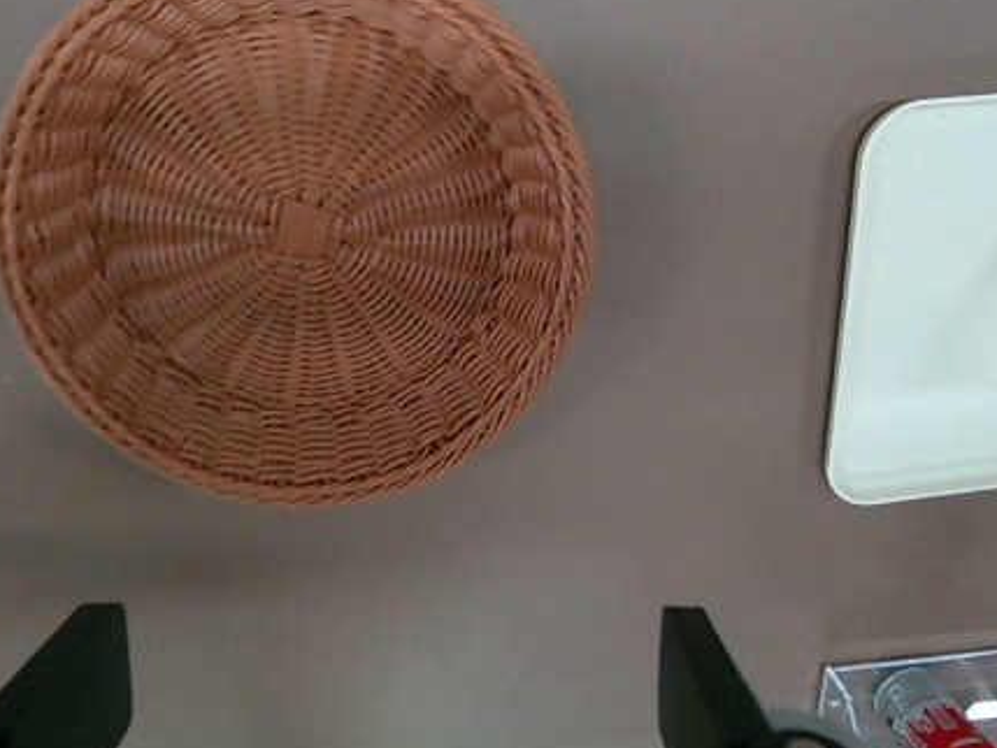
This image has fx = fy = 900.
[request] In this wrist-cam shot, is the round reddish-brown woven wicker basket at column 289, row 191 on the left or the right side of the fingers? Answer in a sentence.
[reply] The round reddish-brown woven wicker basket at column 289, row 191 is positioned to the gripper's left.
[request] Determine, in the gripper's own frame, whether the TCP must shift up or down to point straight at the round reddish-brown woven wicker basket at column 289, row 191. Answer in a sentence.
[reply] In the gripper's own frame, the vertical direction toward the round reddish-brown woven wicker basket at column 289, row 191 is up.
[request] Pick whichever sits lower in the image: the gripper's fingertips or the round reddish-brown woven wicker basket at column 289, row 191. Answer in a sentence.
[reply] The gripper's fingertips are lower in the image.
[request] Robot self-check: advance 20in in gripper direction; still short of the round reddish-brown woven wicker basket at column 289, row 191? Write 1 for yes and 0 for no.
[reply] 0
